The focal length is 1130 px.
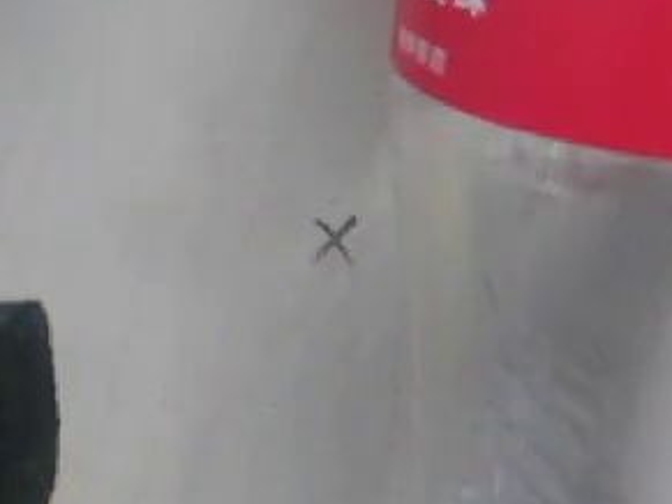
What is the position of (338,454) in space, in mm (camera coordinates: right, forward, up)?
(1, 195, -33)

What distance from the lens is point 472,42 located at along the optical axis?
4.37 inches

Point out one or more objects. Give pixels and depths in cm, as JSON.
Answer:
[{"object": "small pen-marked cross", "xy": [336, 241], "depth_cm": 18.2}]

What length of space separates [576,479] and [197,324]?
66 millimetres

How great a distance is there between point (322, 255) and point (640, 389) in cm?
5.4

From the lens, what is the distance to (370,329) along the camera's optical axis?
186 millimetres

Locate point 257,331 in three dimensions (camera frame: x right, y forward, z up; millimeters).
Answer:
(-12, 190, -13)

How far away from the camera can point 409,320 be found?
0.184 meters

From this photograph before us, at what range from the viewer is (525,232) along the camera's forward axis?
6.85 inches

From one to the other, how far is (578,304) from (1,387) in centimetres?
9.3

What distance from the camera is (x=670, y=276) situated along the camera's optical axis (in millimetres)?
171

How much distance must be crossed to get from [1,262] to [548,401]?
0.300ft

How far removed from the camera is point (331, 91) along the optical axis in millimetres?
173

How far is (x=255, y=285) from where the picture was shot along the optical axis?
0.615 feet

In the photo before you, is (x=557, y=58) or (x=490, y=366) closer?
(x=557, y=58)

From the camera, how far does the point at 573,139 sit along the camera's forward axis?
0.106 metres

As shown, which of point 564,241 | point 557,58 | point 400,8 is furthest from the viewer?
point 564,241
